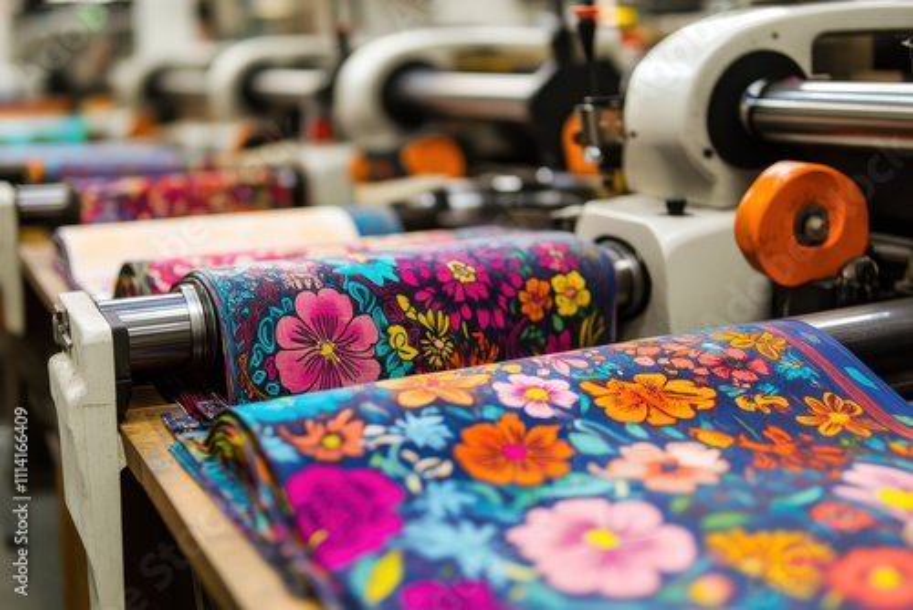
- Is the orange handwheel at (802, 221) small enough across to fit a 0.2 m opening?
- Yes.
